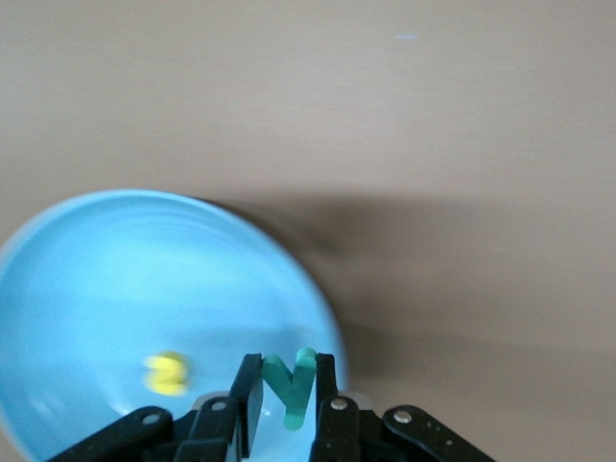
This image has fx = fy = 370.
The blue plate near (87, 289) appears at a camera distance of 211 millimetres.
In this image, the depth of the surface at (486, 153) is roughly 186 millimetres.
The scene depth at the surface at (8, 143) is 205 millimetres.
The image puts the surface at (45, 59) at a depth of 194 millimetres.
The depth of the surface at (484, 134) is 184 millimetres.
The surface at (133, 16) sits 186 millimetres from the camera.
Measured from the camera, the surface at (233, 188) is 199 millimetres away.
